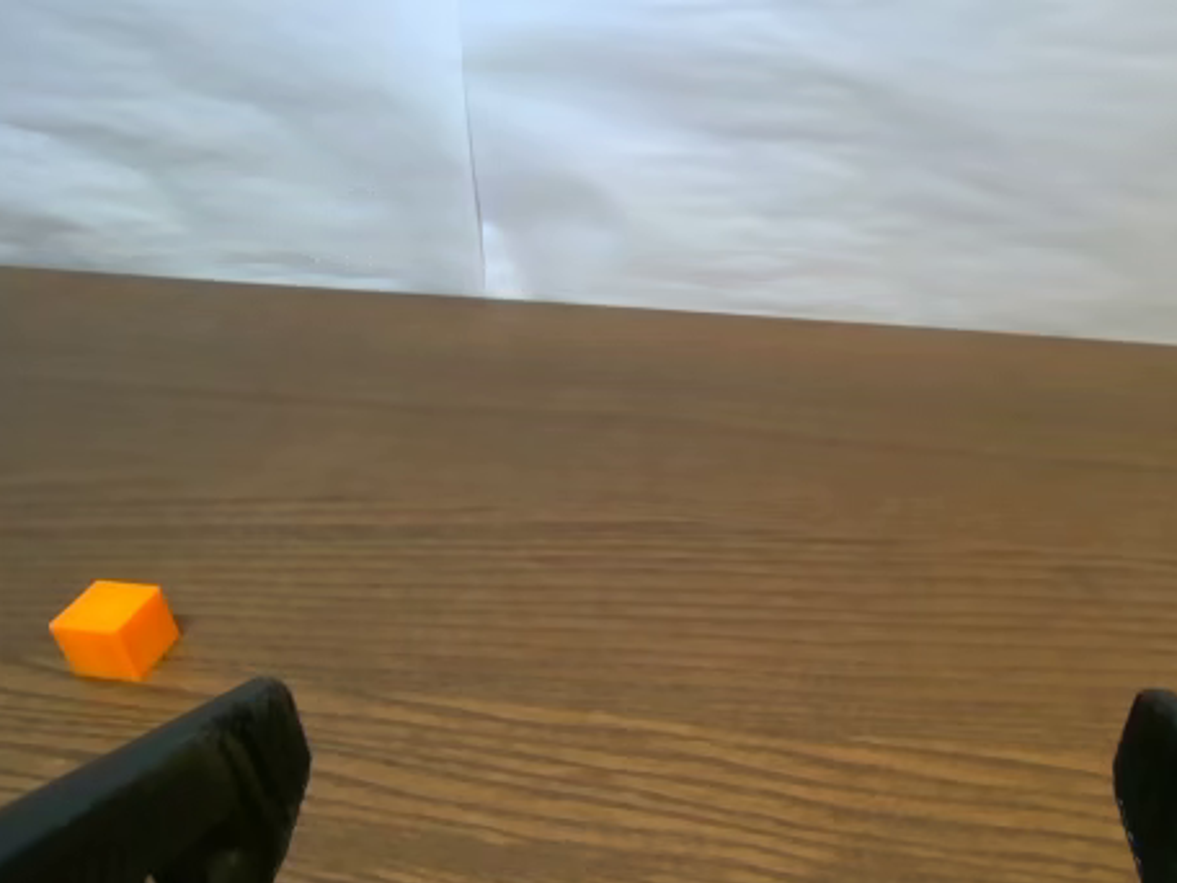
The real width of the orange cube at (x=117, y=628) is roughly 43 millimetres.
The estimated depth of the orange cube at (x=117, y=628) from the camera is 309 millimetres.
